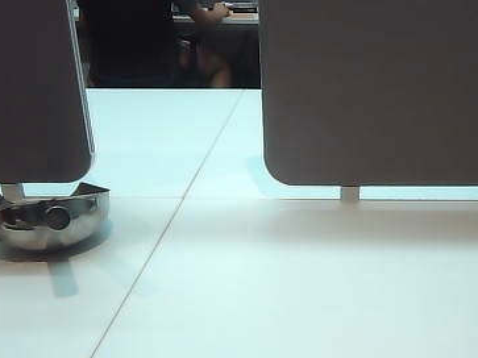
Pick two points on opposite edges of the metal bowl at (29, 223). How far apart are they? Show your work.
True size ≈ 5.1 cm
Edge pixels: (41, 197), (48, 251)
Size in pixels = sqrt((48 - 41)^2 + (251 - 197)^2) = 54 px
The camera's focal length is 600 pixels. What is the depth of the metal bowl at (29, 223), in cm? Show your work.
Depth = focal length * true size / size in pixels = 600 * 5.1 / 54 = 56.7 cm
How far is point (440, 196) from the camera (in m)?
0.737
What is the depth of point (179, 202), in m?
0.724
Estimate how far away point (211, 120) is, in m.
1.124
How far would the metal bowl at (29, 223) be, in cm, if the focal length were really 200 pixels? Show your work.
Depth = focal length * true size / size in pixels = 200 * 5.1 / 54 = 18.9 cm
